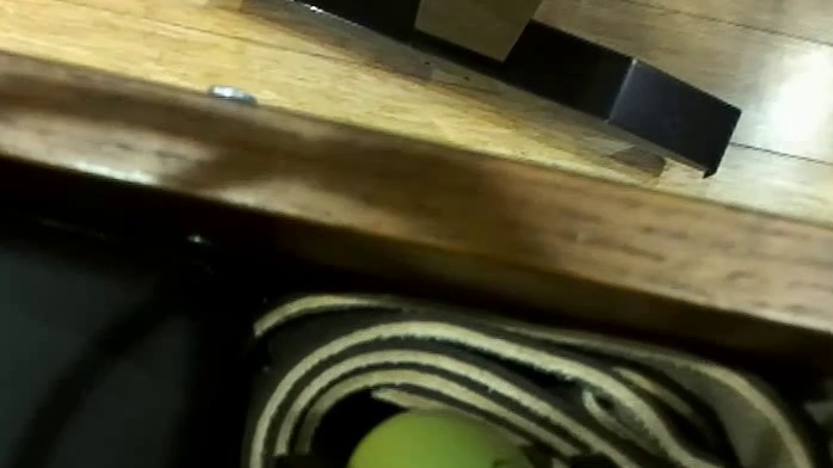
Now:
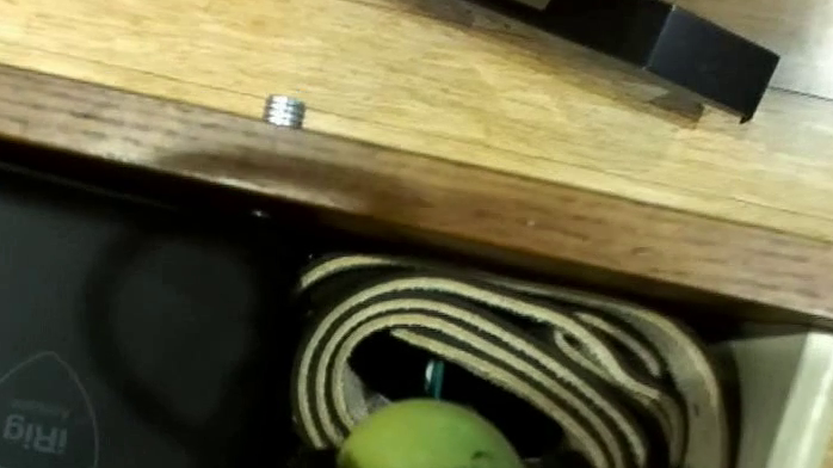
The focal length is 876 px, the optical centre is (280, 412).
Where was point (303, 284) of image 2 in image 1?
[256, 333]
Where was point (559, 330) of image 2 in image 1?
[590, 390]
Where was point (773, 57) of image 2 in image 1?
[736, 112]
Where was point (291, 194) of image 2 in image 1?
[236, 197]
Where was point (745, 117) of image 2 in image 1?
[708, 172]
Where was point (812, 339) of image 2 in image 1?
out of view
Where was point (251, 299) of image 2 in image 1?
[184, 350]
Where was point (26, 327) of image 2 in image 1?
out of view
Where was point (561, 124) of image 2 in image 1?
hidden
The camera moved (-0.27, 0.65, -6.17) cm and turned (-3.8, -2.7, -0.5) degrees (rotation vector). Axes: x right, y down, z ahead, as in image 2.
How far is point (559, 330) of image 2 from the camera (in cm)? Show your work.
Match in image 1: (590, 390)
Lens distortion: small
Without the rotation = (590, 390) rotated by (3.8, 2.7, 0.5) degrees = (639, 334)
Parallax in x = 639 − 559 = 80 px
Pixels from centre = 639 − 280 = 359 px
Depth = (focal length × move right − pixels from centre × move ahead) / parallax = (876 × (-0.27) − 359 × (-6.17)) / 80 = (-236.52 − (-2215.03)) / 80 = 1978.51 / 80 = 24.7 cm
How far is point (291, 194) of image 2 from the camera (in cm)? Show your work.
Match in image 1: (236, 197)
Lens distortion: small
Without the rotation = (236, 197) rotated by (3.8, 2.7, 0.5) degrees = (279, 134)
Parallax in y = 134 − 194 = -60 px
Pixels from centre = 134 − 412 = -278 px
Depth = (focal length × move down − pixels from centre × move ahead) / parallax = (876 × 0.65 − (-278) × (-6.17)) / (-60) = (569.4 − 1715.26) / (-60) = -1145.86 / (-60) = 19.1 cm
